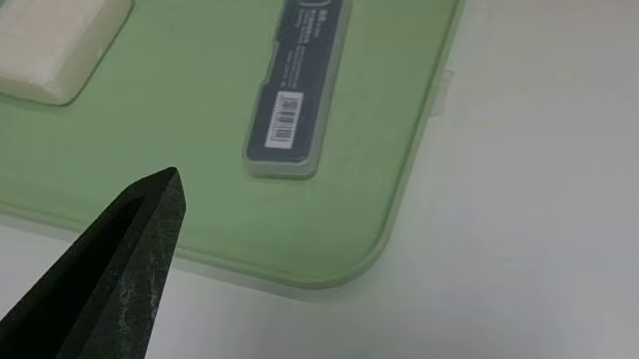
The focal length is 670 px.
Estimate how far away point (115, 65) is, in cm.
38.3
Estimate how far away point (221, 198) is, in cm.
33.3
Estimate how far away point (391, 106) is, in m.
0.348
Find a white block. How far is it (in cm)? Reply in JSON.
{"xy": [46, 37], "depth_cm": 36.0}
